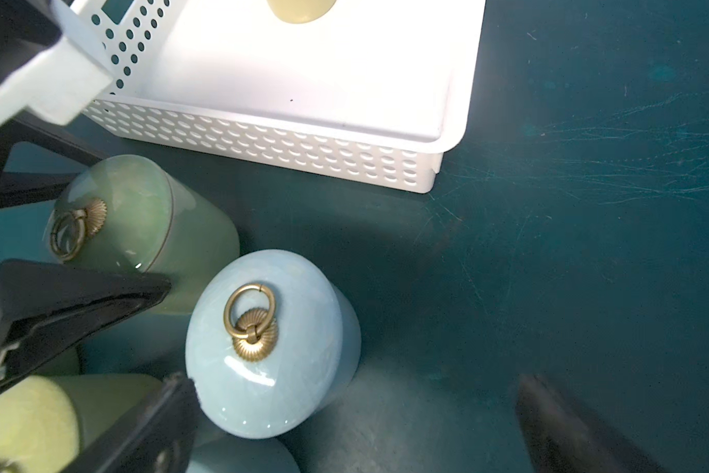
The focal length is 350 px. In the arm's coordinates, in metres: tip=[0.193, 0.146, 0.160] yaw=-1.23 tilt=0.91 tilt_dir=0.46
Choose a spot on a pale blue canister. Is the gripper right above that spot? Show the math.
Pale blue canister: at (274, 344)
Spot straight below the gripper: (386, 391)
Gap right in the picture ~ -0.047 m
Gap up in the picture ~ 0.020 m
Picture right, in the arm's axes = (cos(yaw), sin(yaw)) = (cos(-1.23), sin(-1.23)) = (0.334, -0.942)
Picture up, in the arm's axes = (-sin(yaw), cos(yaw)) = (0.942, 0.334)
Move = gap right * picture right + gap up * picture up = -0.047 * (0.334, -0.942) + 0.020 * (0.942, 0.334) = (0.003, 0.051) m
New position = tip + move = (0.193, 0.146) + (0.003, 0.051) = (0.196, 0.197) m
Distance to move = sqrt(0.003**2 + 0.051**2) = 0.051 m
Lined up (within 0.02 m)? 0.051 >= 0.02, so no
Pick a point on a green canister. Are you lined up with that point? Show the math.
Green canister: at (145, 216)
Spot straight below the gripper: (386, 391)
Gap right in the picture ~ -0.124 m
Gap up in the picture ~ 0.081 m
Picture right, in the arm's axes = (cos(yaw), sin(yaw)) = (cos(-1.23), sin(-1.23)) = (0.334, -0.942)
Picture up, in the arm's axes = (-sin(yaw), cos(yaw)) = (0.942, 0.334)
Move = gap right * picture right + gap up * picture up = -0.124 * (0.334, -0.942) + 0.081 * (0.942, 0.334) = (0.035, 0.144) m
New position = tip + move = (0.193, 0.146) + (0.035, 0.144) = (0.228, 0.290) m
Distance to move = sqrt(0.035**2 + 0.144**2) = 0.148 m
Lined up (within 0.02 m)? 0.148 >= 0.02, so no
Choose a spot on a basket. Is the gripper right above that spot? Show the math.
Basket: at (263, 146)
Spot straight below the gripper: (386, 391)
Gap right in the picture ~ -0.087 m
Gap up in the picture ~ 0.160 m
Picture right, in the arm's axes = (cos(yaw), sin(yaw)) = (cos(-1.23), sin(-1.23)) = (0.334, -0.942)
Picture up, in the arm's axes = (-sin(yaw), cos(yaw)) = (0.942, 0.334)
Move = gap right * picture right + gap up * picture up = -0.087 * (0.334, -0.942) + 0.160 * (0.942, 0.334) = (0.122, 0.135) m
New position = tip + move = (0.193, 0.146) + (0.122, 0.135) = (0.315, 0.281) m
Distance to move = sqrt(0.122**2 + 0.135**2) = 0.182 m
Lined up (within 0.02 m)? 0.182 >= 0.02, so no
